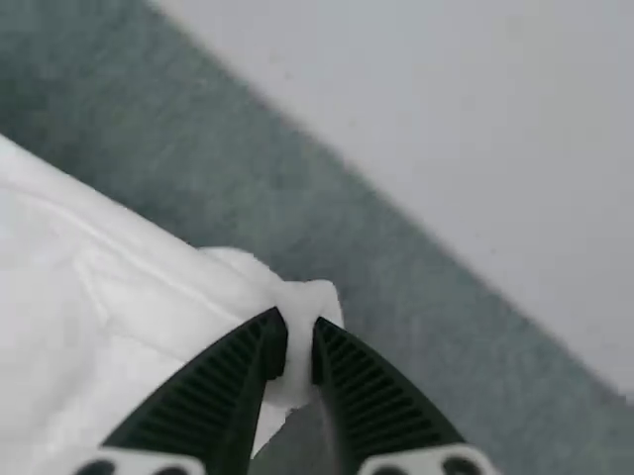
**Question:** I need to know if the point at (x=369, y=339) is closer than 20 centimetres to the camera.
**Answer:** no

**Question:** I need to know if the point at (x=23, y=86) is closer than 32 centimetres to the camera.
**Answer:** yes

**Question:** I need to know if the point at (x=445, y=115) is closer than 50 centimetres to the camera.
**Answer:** yes

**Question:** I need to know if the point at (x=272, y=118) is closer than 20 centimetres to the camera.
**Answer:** no

